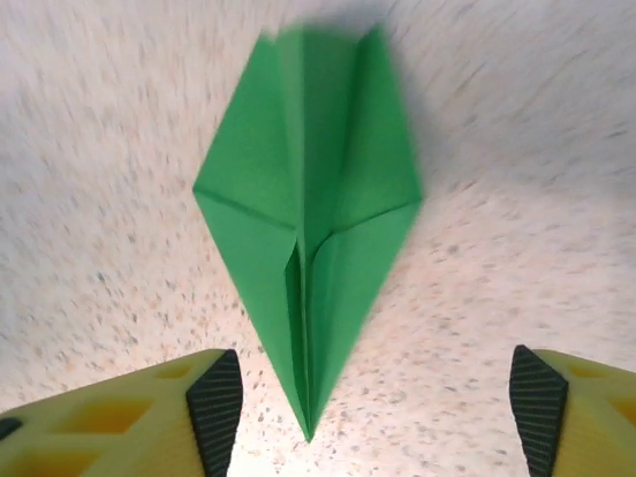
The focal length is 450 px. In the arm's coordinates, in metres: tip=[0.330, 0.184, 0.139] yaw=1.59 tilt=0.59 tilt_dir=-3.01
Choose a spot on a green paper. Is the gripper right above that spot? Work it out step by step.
Green paper: at (308, 194)
Spot straight below the gripper: (396, 306)
Gap right in the picture ≈ -0.039 m
Gap up in the picture ≈ 0.055 m
Picture right, in the arm's axes = (cos(yaw), sin(yaw)) = (cos(1.59), sin(1.59)) = (-0.019, 1.000)
Picture up, in the arm's axes = (-sin(yaw), cos(yaw)) = (-1.000, -0.019)
Move = gap right × picture right + gap up × picture up = -0.039 × (-0.019, 1.000) + 0.055 × (-1.000, -0.019) = (-0.054, -0.040) m
Goal = tip + move = (0.330, 0.184) + (-0.054, -0.040) = (0.276, 0.144) m
Distance to move = √((-0.054)² + (-0.040)²) = 0.067 m
Lined up (within 0.02 m)? 0.067 ≥ 0.02, so no
